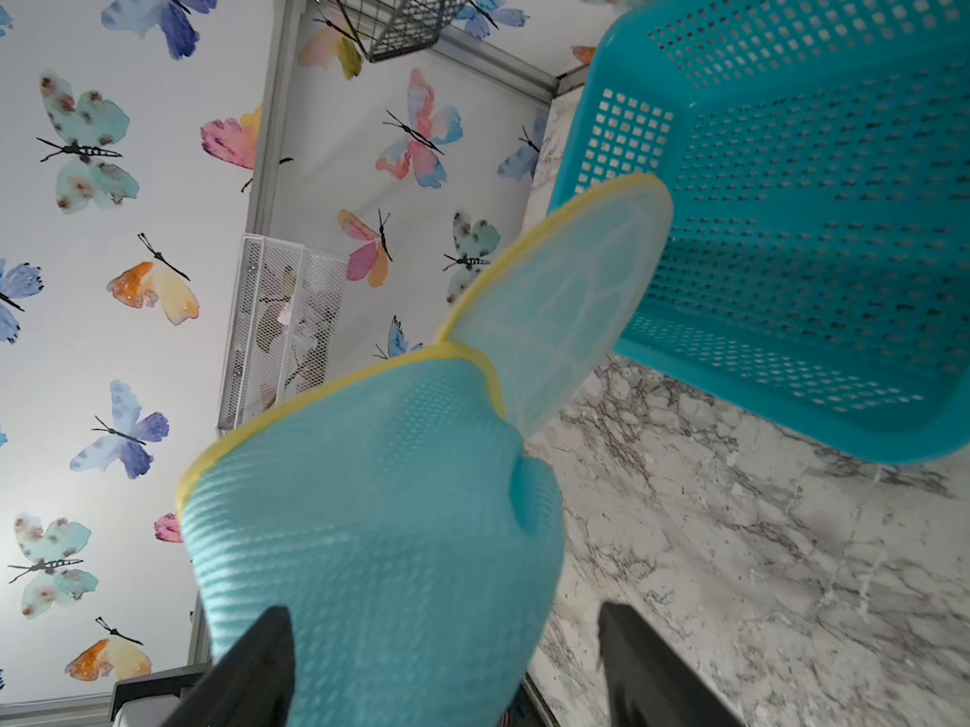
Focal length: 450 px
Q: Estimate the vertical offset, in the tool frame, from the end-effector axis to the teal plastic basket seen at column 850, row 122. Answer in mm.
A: up: 97
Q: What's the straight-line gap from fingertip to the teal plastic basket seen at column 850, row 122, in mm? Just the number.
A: 434
